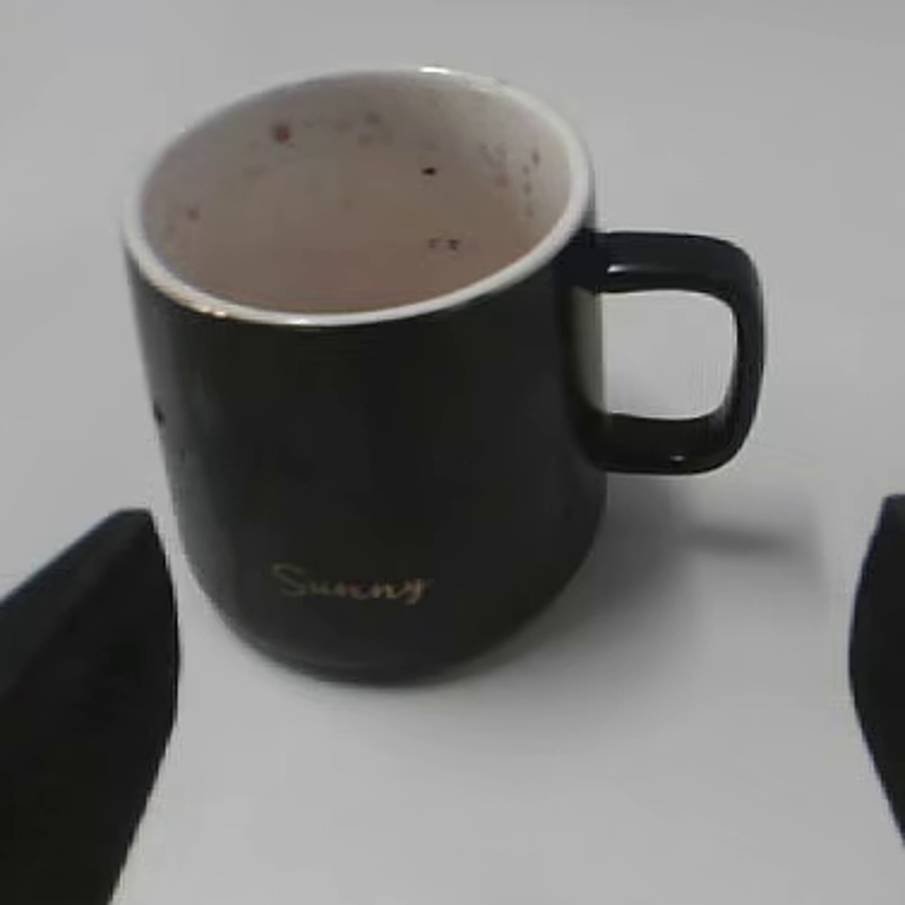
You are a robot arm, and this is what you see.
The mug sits 0.186 metres from the camera.
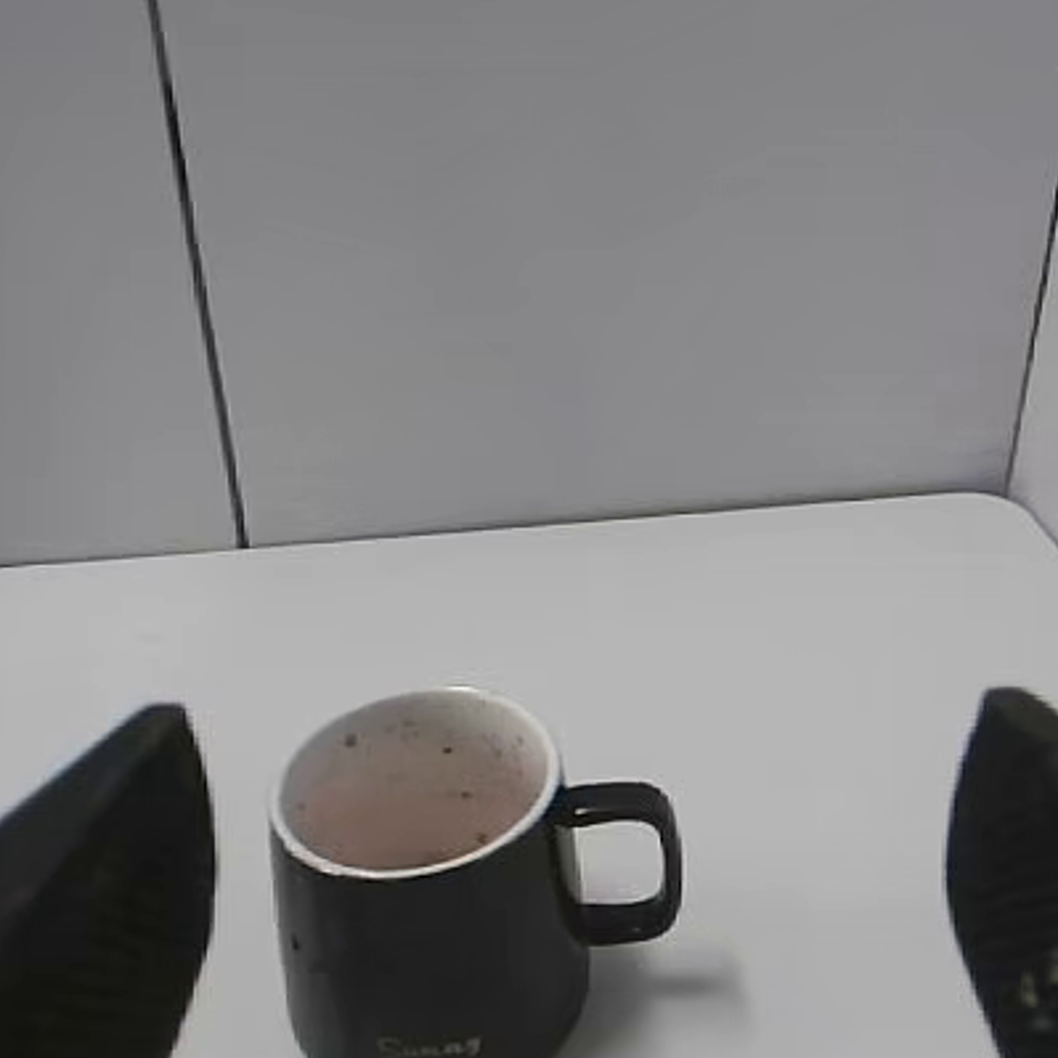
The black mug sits 0.322 metres from the camera.
